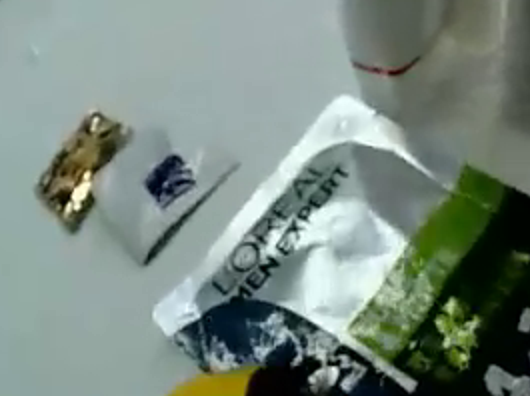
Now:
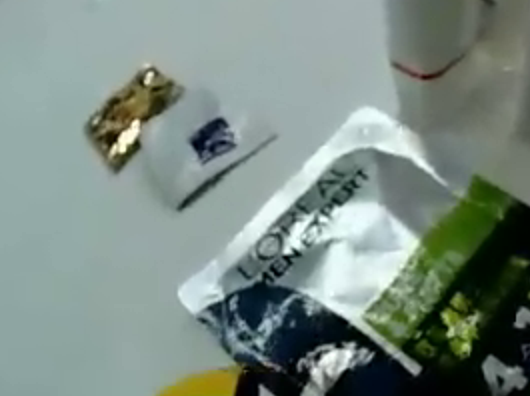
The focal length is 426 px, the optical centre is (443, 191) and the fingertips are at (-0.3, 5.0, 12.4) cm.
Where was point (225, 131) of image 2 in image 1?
[181, 168]
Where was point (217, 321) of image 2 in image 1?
[193, 343]
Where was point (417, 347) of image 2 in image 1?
[410, 360]
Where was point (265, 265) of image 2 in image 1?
[241, 277]
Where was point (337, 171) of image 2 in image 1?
[313, 169]
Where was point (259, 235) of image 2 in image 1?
[234, 244]
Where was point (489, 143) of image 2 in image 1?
[466, 134]
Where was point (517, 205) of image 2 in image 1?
[511, 193]
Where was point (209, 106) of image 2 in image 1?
[161, 146]
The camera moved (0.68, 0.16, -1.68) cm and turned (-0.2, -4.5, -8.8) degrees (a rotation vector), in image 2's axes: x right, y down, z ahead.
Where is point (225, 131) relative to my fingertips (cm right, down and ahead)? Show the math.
In image 1: (181, 168)
Lens distortion: too large to triangulate
Estimated depth ~ 18.9 cm
Right of the camera ~ -10.9 cm
Down from the camera ~ -3.0 cm
Offset = (right, down, depth) - fingertips = (-10.9, -3.0, 18.9) - (-0.3, 5.0, 12.4) = (-10.6, -8.0, 6.5) cm
Would closing now pinch that exact spot? no
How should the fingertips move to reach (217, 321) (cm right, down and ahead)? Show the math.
In image 1: (193, 343)
Lens distortion: too large to triangulate
Estimated depth ~ 13.8 cm
Right of the camera ~ -8.5 cm
Down from the camera ~ 4.9 cm
Offset = (right, down, depth) - fingertips = (-8.5, 4.9, 13.8) - (-0.3, 5.0, 12.4) = (-8.2, -0.1, 1.4) cm
Would closing now pinch that exact spot? no
